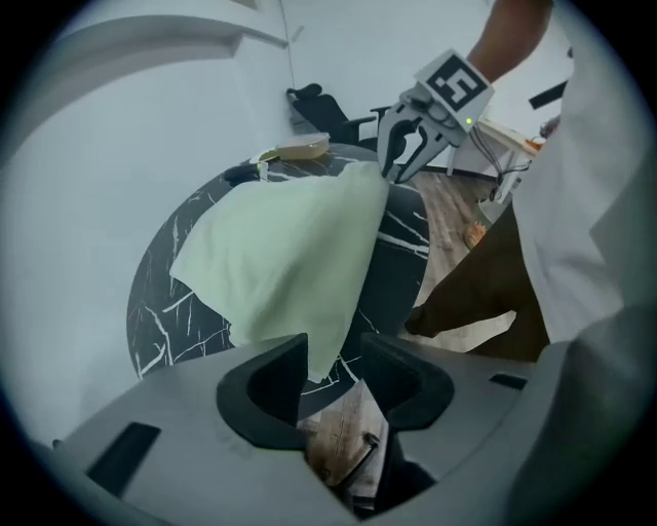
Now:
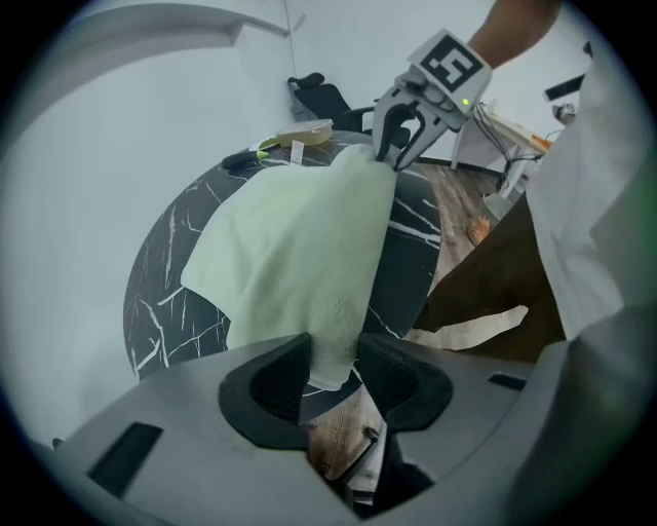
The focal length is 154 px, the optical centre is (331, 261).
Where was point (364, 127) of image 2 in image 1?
[360, 138]
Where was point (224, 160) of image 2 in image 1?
[225, 172]
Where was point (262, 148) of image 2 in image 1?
[262, 160]
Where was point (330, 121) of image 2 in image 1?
[327, 135]
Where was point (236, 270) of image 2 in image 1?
[240, 280]
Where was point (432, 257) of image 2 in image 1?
[420, 266]
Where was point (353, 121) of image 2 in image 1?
[350, 132]
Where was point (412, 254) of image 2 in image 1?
[401, 264]
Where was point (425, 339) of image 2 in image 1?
[423, 344]
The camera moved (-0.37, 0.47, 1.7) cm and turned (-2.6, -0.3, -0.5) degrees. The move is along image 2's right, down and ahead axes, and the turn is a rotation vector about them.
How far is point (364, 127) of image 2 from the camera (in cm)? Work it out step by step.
Match in image 1: (360, 138)
Lens distortion: too large to triangulate
Depth by eye ≈ 118.2 cm
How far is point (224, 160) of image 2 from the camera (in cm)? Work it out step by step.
Match in image 1: (225, 172)
Lens distortion: too large to triangulate
Depth by eye ≈ 36.9 cm
